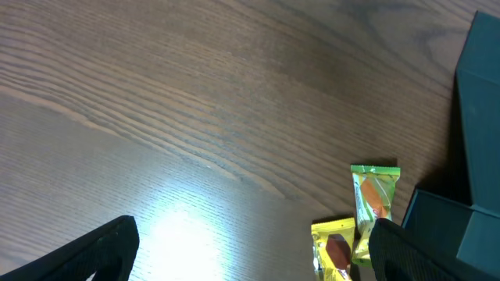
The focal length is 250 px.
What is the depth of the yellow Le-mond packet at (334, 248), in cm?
29.6
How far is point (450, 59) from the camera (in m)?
0.32
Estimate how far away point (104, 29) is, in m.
0.31
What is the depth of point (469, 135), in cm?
27.7
